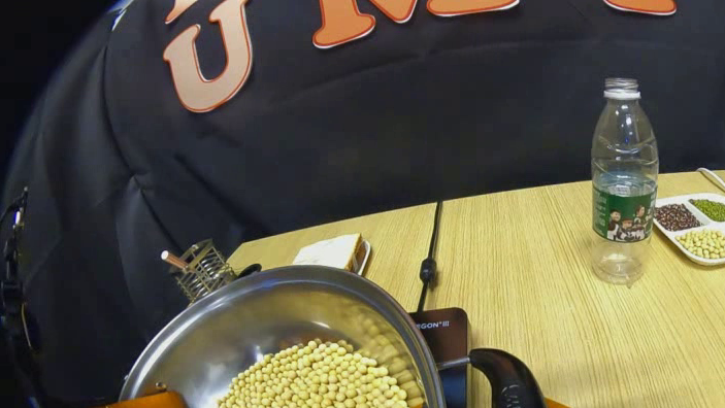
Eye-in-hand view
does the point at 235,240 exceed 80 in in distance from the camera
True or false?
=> false
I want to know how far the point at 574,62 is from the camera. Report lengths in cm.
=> 45.2 cm
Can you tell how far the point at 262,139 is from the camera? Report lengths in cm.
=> 70.1 cm
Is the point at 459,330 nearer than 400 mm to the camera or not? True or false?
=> true
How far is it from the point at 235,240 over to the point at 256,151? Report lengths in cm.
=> 31.6 cm
